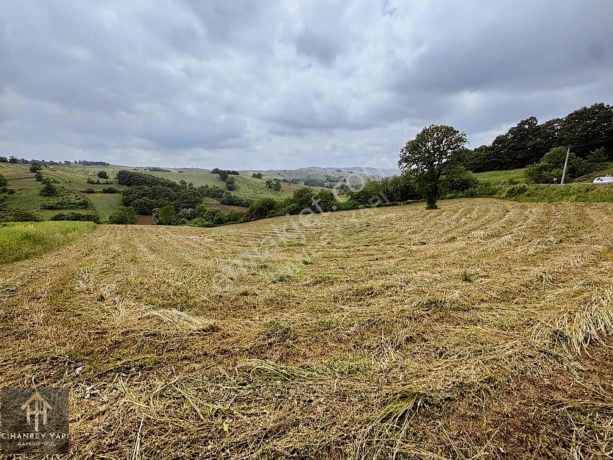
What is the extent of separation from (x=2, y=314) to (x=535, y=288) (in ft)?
29.5

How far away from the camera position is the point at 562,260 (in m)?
5.13

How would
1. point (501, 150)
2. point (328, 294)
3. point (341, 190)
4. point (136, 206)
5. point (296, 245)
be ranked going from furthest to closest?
point (136, 206)
point (501, 150)
point (341, 190)
point (296, 245)
point (328, 294)

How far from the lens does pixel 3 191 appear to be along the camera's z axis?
54.9 meters

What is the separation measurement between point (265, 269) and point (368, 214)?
20.5 metres

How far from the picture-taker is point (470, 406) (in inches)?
75.7

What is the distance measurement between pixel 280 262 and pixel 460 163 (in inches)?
729

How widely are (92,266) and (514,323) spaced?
31.4ft

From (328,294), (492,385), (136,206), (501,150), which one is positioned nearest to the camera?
(492,385)

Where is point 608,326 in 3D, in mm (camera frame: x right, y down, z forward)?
(3804, 1222, 2850)

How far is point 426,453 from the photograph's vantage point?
162 centimetres

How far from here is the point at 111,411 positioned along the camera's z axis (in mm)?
2019

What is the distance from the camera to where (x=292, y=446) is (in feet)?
5.58

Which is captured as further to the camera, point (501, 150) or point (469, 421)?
point (501, 150)

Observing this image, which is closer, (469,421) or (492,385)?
(469,421)

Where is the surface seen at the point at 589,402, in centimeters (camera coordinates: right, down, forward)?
(236, 145, 189)

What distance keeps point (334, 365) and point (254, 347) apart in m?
1.03

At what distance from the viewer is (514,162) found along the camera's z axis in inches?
1910

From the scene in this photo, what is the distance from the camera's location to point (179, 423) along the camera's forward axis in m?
1.91

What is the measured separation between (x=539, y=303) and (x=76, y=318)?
7.17 metres

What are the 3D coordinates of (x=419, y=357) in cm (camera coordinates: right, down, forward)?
(127, 144, 257)

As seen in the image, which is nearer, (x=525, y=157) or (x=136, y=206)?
(x=525, y=157)

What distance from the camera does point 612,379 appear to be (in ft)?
7.09
